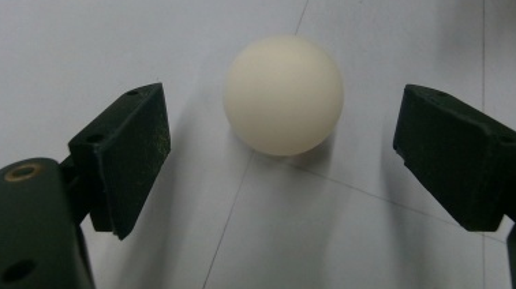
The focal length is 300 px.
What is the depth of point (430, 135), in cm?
6.2
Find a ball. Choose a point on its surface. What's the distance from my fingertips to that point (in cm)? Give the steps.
Where the fingertips would meet: at (276, 114), depth: about 10.8 cm
Ball: at (284, 86), depth: about 8.2 cm
Ahead = object depth - fingertip depth = 8.2 - 10.8 = -2.6 cm
Right of the fingertips: about 0.1 cm
Down from the fingertips: about -0.7 cm
Straight-line distance = sqrt(ahead^2 + right^2 + down^2) = sqrt((-2.6)^2 + 0.1^2 + (-0.7)^2) = 2.7 cm
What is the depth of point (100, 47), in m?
0.12
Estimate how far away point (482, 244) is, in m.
0.11
